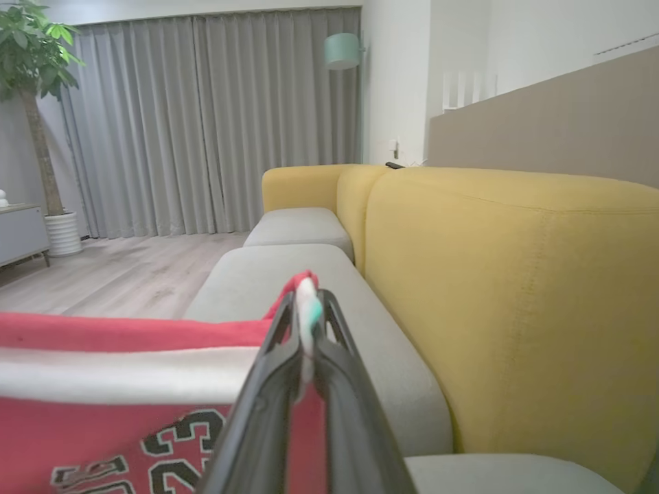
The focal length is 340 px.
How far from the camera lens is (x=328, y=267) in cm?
117.3

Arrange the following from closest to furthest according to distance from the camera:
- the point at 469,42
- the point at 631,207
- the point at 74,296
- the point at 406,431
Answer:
the point at 631,207 → the point at 406,431 → the point at 469,42 → the point at 74,296

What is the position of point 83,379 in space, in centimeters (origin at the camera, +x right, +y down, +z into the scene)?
(-8.1, 4.3, 10.2)

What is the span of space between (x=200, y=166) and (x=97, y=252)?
129.3 cm

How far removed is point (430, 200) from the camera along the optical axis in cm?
80.5

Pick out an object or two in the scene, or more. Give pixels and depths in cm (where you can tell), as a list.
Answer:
- garment [36,412]
- potted plant [31,103]: 257.8 cm

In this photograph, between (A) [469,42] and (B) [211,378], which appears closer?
(B) [211,378]

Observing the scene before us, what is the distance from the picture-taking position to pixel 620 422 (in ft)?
1.614

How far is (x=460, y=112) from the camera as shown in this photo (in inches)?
53.23

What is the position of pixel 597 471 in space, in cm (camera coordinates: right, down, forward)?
(42.1, 35.1, 51.2)

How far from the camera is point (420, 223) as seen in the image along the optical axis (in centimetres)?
81.9

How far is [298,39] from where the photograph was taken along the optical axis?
3.300 metres

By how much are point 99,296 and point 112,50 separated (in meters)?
2.604

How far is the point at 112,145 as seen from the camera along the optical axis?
332.7 cm

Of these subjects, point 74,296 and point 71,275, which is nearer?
point 74,296

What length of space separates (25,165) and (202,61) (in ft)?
5.978

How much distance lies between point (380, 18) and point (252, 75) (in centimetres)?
136.4

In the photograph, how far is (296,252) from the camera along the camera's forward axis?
4.400 ft
